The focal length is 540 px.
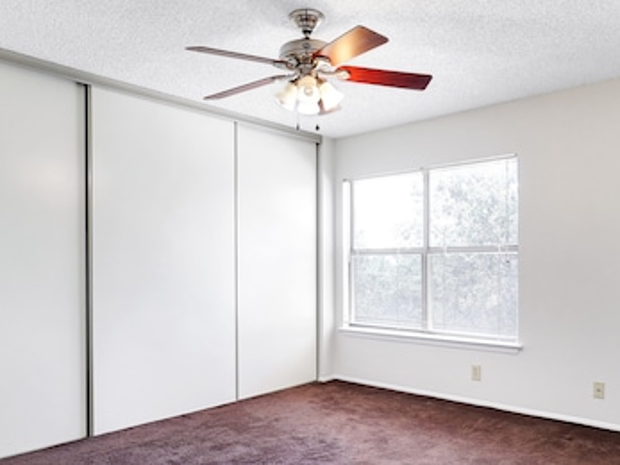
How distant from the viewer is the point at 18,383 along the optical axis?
350 cm

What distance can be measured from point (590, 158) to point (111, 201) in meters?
3.47

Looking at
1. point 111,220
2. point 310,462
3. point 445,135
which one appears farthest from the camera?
point 445,135

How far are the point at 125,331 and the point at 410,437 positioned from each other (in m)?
2.17

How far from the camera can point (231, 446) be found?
3.57 meters

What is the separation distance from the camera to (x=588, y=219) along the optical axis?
153 inches

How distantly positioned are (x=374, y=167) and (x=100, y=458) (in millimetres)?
3403

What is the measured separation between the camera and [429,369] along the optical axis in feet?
15.5

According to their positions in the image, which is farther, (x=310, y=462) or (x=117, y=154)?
(x=117, y=154)

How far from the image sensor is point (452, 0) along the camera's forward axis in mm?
2750

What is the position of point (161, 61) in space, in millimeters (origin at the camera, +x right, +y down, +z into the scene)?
(-941, -1085, 3621)

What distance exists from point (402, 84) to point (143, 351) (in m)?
2.71

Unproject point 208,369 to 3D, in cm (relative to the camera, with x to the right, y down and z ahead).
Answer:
(-84, 114, 450)

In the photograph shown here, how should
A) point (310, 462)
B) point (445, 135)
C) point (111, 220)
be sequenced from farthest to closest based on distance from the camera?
1. point (445, 135)
2. point (111, 220)
3. point (310, 462)

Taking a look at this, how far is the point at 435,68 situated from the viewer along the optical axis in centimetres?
365

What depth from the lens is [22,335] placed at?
11.6 ft

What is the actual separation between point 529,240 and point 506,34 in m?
1.70

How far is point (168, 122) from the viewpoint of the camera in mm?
4362

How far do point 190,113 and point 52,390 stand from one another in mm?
2302

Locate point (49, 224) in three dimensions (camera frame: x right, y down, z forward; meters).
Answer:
(-1.71, -0.04, 3.70)

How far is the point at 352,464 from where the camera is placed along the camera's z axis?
3.19m

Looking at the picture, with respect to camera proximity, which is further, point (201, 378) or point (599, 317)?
point (201, 378)
